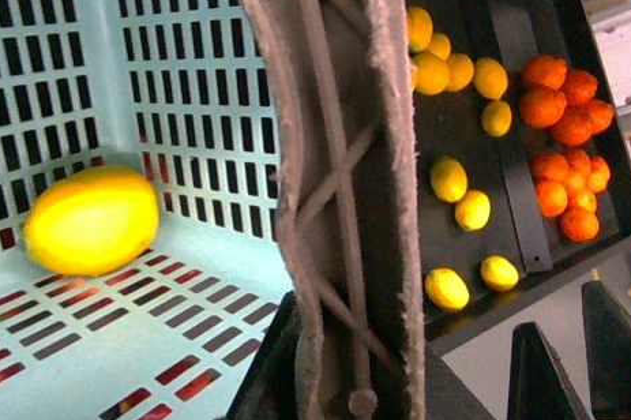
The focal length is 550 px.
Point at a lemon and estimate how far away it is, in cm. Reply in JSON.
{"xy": [91, 221], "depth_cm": 30.1}
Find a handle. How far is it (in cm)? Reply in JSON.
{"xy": [315, 130], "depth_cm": 6.8}
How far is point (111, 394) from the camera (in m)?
0.24
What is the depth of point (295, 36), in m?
0.07
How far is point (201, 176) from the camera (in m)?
0.33
